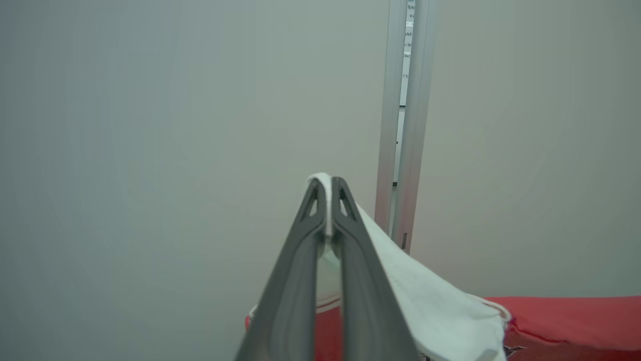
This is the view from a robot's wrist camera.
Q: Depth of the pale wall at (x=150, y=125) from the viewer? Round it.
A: approximately 40 cm
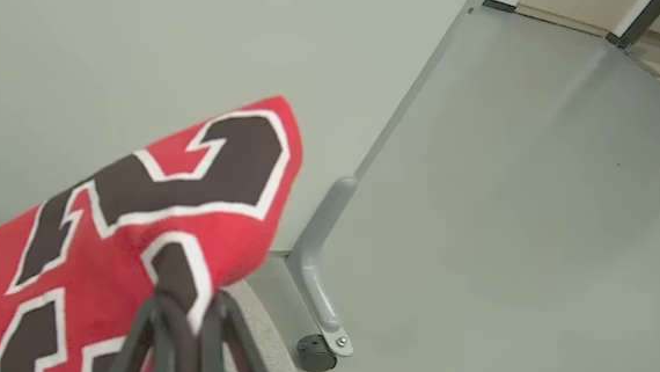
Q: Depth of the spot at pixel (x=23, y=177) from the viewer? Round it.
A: approximately 63 cm
